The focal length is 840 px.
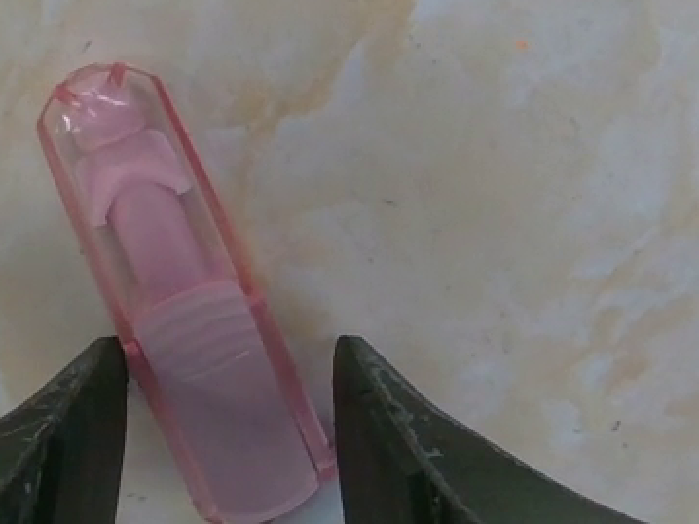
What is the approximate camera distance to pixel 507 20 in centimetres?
13.9

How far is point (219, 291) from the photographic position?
0.436ft

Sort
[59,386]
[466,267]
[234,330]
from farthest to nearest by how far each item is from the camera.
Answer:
[466,267] > [234,330] > [59,386]

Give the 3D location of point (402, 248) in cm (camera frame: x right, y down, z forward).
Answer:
(0.9, -0.2, 15.2)

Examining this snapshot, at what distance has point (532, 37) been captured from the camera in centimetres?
14.1

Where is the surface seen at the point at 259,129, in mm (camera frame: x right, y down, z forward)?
(-15, -22, 137)

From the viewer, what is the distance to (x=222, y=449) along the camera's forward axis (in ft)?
0.47

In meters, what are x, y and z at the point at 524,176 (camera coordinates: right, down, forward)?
(0.030, -0.015, 0.151)

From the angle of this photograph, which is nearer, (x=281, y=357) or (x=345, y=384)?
(x=345, y=384)

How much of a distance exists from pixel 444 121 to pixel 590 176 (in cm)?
3.0

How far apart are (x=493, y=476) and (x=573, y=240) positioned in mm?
79

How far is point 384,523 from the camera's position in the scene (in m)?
0.10

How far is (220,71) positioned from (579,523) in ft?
0.29

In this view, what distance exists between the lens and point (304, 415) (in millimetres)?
156

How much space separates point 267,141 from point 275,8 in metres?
0.02

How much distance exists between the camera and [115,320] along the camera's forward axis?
14.0cm

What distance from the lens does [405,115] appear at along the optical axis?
0.465ft

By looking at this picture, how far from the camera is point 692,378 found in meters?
0.18

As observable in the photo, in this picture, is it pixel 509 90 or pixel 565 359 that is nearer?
pixel 509 90

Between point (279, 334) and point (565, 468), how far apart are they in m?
0.07

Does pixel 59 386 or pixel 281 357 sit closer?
pixel 59 386

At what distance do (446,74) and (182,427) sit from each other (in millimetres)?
74

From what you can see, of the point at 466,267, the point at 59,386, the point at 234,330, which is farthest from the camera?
the point at 466,267
